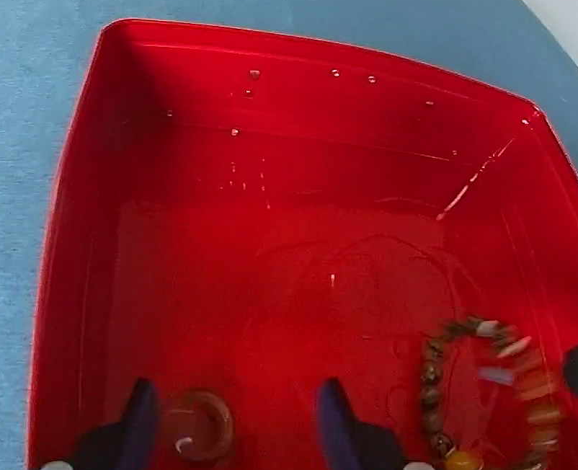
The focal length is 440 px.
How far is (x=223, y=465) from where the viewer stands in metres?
0.149

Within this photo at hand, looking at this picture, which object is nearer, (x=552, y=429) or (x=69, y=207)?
(x=69, y=207)

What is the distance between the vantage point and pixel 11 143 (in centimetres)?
19.5

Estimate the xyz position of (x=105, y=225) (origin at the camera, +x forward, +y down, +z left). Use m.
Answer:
(0.179, -0.005, 0.079)

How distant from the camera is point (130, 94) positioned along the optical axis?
0.198 metres

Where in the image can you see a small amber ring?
[200,426]

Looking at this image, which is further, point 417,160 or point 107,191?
point 417,160

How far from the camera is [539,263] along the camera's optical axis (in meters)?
0.235

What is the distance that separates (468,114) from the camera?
241 mm

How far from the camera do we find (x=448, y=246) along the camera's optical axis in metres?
0.239

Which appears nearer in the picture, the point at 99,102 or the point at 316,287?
the point at 99,102

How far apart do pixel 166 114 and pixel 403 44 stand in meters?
0.241

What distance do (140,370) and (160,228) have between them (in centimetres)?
6.6

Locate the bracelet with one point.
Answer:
(434, 387)

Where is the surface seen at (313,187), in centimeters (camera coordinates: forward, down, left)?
(23.2, -2.5, -1.3)

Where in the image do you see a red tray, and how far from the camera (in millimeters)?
(308, 120), 238 millimeters

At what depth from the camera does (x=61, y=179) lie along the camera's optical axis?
0.120 meters

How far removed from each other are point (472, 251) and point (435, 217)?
0.097ft

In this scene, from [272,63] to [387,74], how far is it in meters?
0.060

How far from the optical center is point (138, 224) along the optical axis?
0.192 metres
